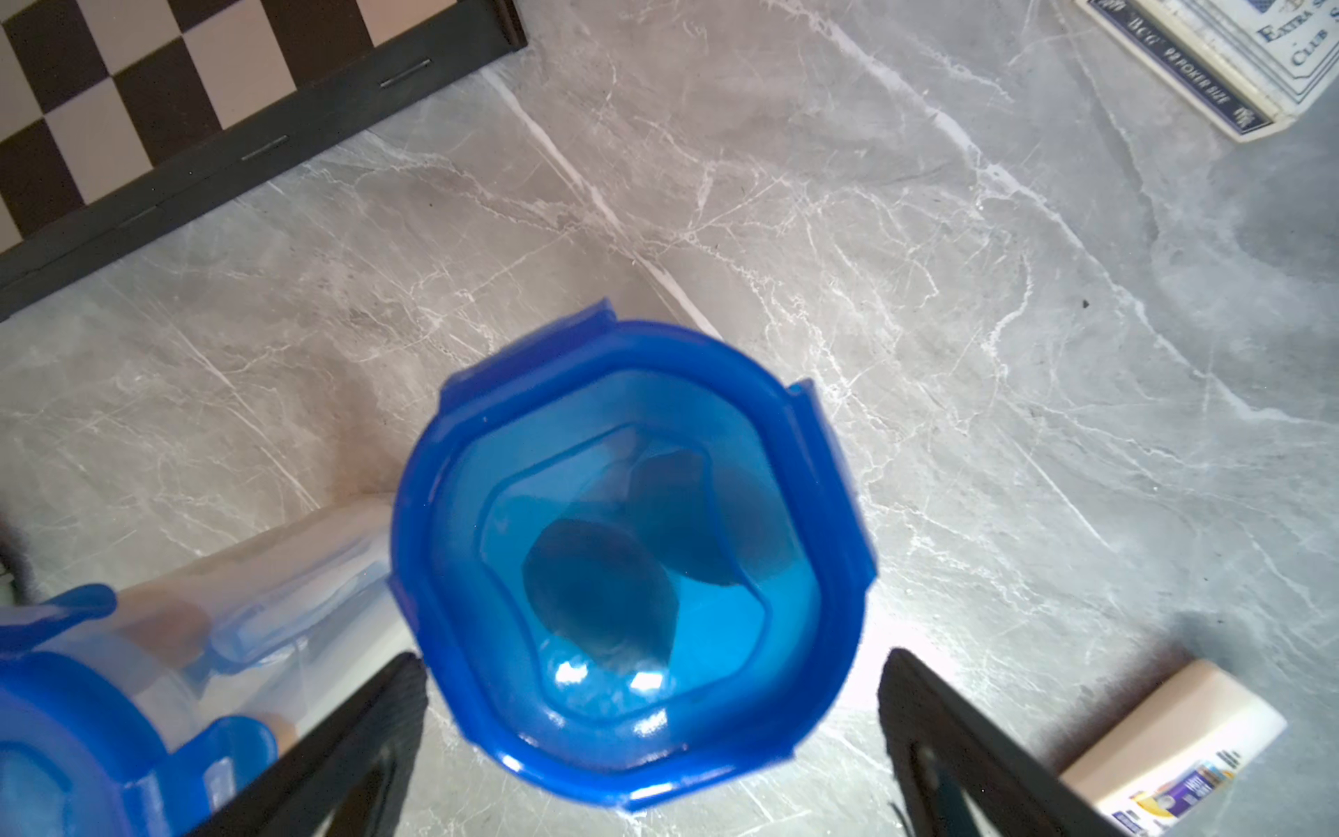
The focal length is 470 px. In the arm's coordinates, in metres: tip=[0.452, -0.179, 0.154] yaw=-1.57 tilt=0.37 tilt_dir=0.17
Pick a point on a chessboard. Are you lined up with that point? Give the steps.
Chessboard: pixel (145, 109)
Where the gripper would land: (655, 676)
Gap right in the image ≈ -0.213 m
Gap up in the image ≈ 0.154 m
Image right, in the arm's axes = (cos(yaw), sin(yaw)) = (cos(-1.57), sin(-1.57)) = (0.001, -1.000)
Image up, in the arm's axes = (-sin(yaw), cos(yaw)) = (1.000, 0.001)
Move = gap right * image right + gap up * image up = -0.213 * (0.001, -1.000) + 0.154 * (1.000, 0.001) = (0.154, 0.213) m
Goal = tip + move = (0.452, -0.179) + (0.154, 0.213) = (0.606, 0.034) m
Distance to move = sqrt(0.154^2 + 0.213^2) = 0.263 m
Lined up (within 0.02 m)? 0.263 >= 0.02, so no
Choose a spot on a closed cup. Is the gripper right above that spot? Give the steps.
Closed cup: pixel (631, 565)
Where the gripper would land: (655, 676)
Gap right in the image ≈ -0.004 m
Gap up in the image ≈ 0.025 m
Image right, in the arm's axes = (cos(yaw), sin(yaw)) = (cos(-1.57), sin(-1.57)) = (0.001, -1.000)
Image up, in the arm's axes = (-sin(yaw), cos(yaw)) = (1.000, 0.001)
Move = gap right * image right + gap up * image up = -0.004 * (0.001, -1.000) + 0.025 * (1.000, 0.001) = (0.025, 0.004) m
Goal = tip + move = (0.452, -0.179) + (0.025, 0.004) = (0.477, -0.175) m
Distance to move = sqrt(0.025^2 + 0.004^2) = 0.025 m
Lined up (within 0.02 m)? 0.025 >= 0.02, so no
